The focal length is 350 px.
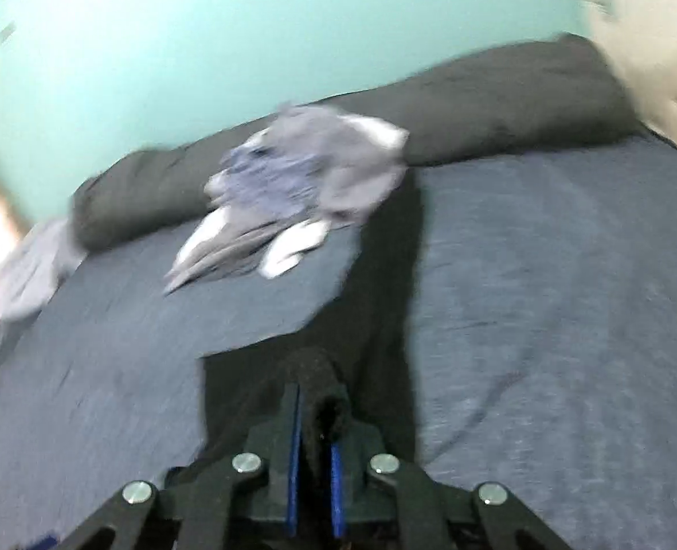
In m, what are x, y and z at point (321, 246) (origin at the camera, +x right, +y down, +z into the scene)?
(-0.031, -0.054, 0.672)

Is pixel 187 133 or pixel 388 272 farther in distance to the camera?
pixel 187 133

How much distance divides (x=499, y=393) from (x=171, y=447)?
1.345 ft

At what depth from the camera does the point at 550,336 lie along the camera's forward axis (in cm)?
37.4

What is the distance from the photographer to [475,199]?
660 mm

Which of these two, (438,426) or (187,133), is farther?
(187,133)

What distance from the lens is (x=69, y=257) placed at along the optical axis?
40.39 inches

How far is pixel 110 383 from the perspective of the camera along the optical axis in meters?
0.512

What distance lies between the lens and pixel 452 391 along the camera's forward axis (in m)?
0.361

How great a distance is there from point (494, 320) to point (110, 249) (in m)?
1.169

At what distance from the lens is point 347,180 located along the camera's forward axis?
2.501 ft

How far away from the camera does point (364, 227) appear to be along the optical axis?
2.035ft

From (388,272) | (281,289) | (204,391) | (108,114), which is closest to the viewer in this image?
(204,391)

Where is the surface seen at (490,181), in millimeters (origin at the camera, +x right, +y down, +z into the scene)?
(332, -207, 701)

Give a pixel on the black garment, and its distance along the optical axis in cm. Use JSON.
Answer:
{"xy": [371, 311], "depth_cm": 44.8}

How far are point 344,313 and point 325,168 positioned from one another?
16.80 inches

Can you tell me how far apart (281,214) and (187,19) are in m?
0.835

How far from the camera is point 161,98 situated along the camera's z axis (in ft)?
3.473
